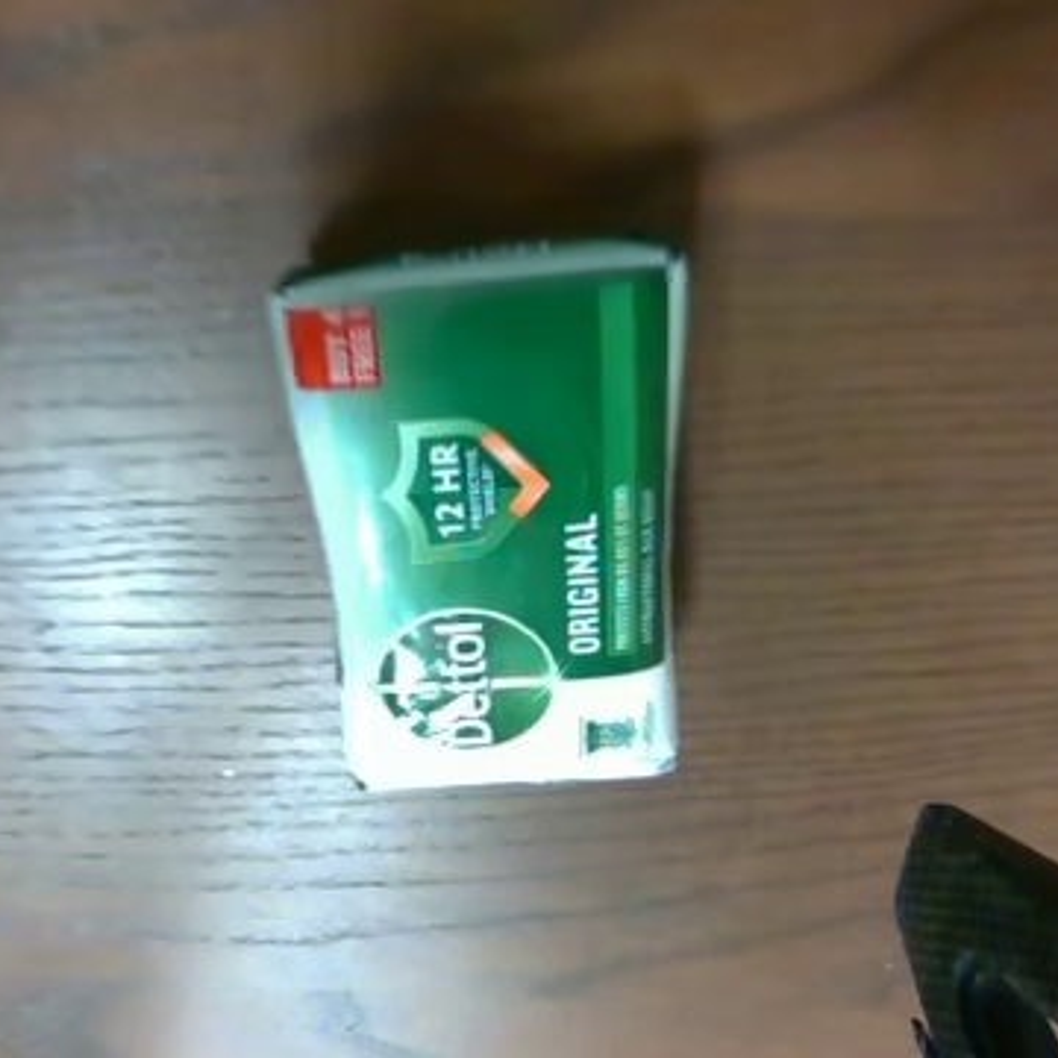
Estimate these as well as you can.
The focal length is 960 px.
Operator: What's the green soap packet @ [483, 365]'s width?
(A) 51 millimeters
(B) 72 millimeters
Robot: (A)
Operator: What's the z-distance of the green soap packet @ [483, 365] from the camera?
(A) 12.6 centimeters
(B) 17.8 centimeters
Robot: (A)
